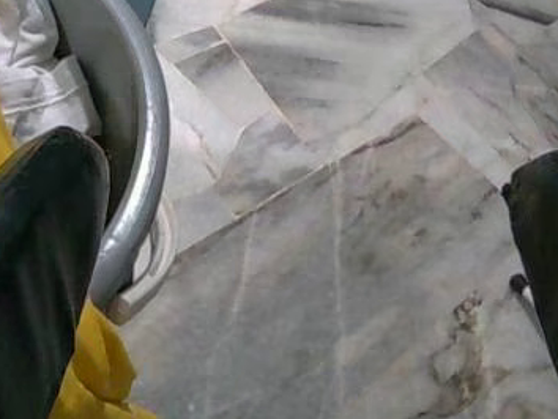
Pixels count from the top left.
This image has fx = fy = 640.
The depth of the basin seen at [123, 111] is 36 centimeters.
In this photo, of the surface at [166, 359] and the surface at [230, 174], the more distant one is the surface at [230, 174].
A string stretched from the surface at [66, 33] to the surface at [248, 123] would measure 69 centimeters.
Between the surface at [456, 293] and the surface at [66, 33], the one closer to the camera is the surface at [66, 33].
